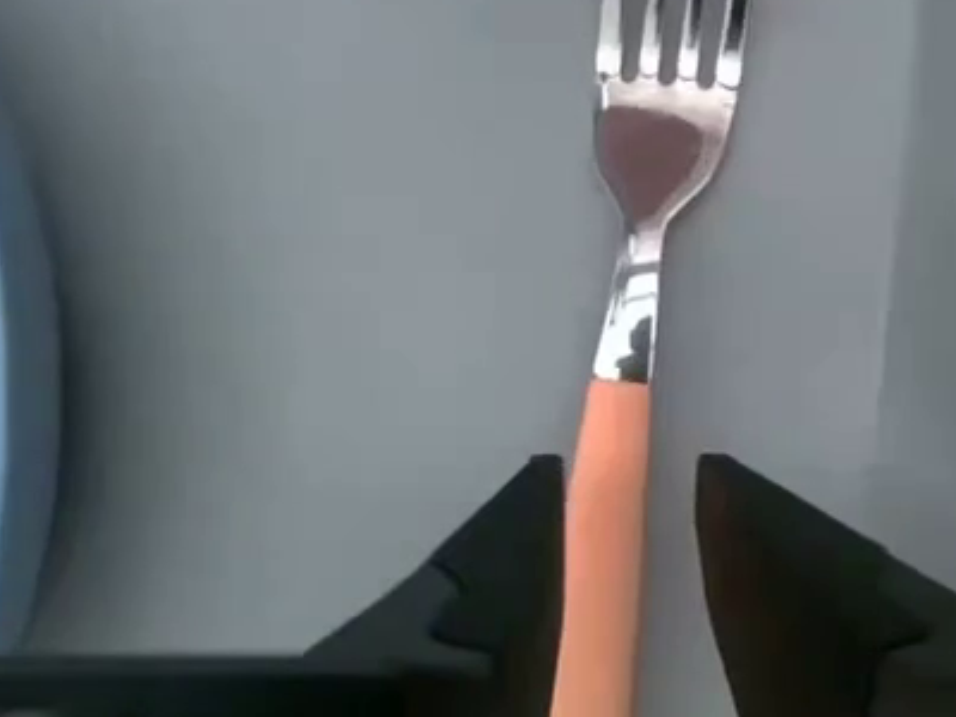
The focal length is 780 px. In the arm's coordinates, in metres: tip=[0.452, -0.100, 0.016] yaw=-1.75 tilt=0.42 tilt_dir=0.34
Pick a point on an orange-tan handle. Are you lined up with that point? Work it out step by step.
Orange-tan handle: pixel (605, 488)
Spot straight below the gripper: (655, 476)
Offset right in the image ≈ -0.008 m
Offset up in the image ≈ -0.002 m
Image right, in the arm's axes = (cos(yaw), sin(yaw)) = (cos(-1.75), sin(-1.75)) = (-0.178, -0.984)
Image up, in the arm's axes = (-sin(yaw), cos(yaw)) = (0.984, -0.178)
Move = offset right · image right + offset up · image up = -0.008 · (-0.178, -0.984) + (-0.002) · (0.984, -0.178) = (-0.001, 0.008) m
Goal = tip + move = (0.452, -0.100) + (-0.001, 0.008) = (0.451, -0.092) m
Distance to move = √((-0.001)² + 0.008²) = 0.008 m
Lined up (within 0.02 m)? 0.008 < 0.02, so yes
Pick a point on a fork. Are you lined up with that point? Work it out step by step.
Fork: pixel (663, 111)
Spot straight below the gripper: (655, 476)
Offset right in the image ≈ 0.000 m
Offset up in the image ≈ 0.060 m
Image right, in the arm's axes = (cos(yaw), sin(yaw)) = (cos(-1.75), sin(-1.75)) = (-0.178, -0.984)
Image up, in the arm's axes = (-sin(yaw), cos(yaw)) = (0.984, -0.178)
Move = offset right · image right + offset up · image up = 0.000 · (-0.178, -0.984) + 0.060 · (0.984, -0.178) = (0.059, -0.011) m
Goal = tip + move = (0.452, -0.100) + (0.059, -0.011) = (0.511, -0.111) m
Distance to move = √(0.059² + (-0.011)²) = 0.060 m
Lined up (within 0.02 m)? 0.060 ≥ 0.02, so no
